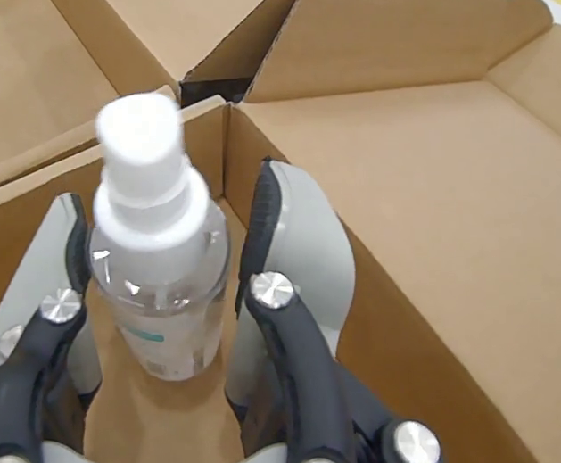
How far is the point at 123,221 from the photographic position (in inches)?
3.50

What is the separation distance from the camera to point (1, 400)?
64 millimetres

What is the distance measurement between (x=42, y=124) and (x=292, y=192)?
0.698 feet

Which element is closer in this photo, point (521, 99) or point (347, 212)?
point (347, 212)

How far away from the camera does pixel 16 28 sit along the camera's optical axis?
285 millimetres

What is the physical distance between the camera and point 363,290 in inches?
6.48

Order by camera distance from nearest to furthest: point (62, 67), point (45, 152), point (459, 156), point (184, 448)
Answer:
point (45, 152) < point (184, 448) < point (459, 156) < point (62, 67)

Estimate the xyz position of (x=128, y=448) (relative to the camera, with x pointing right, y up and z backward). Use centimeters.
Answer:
(-6.2, -9.0, -17.3)

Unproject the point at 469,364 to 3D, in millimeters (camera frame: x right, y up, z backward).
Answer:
(54, -39, -139)

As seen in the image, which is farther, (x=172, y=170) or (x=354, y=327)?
(x=354, y=327)

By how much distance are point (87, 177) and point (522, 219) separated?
0.184 meters

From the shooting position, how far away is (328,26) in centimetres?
18.1

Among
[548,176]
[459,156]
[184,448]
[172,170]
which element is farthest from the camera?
[548,176]

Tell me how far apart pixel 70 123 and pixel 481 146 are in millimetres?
234

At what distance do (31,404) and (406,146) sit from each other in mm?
183

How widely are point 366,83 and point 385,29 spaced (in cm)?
2.6

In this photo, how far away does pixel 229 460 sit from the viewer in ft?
0.581

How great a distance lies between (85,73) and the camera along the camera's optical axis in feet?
0.882

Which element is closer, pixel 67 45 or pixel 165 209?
pixel 165 209

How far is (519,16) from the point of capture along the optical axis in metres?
0.284

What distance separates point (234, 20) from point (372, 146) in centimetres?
11.8

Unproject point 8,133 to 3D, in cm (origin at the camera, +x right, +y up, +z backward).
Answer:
(-17.2, 6.2, -24.0)

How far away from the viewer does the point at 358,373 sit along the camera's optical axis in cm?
19.4
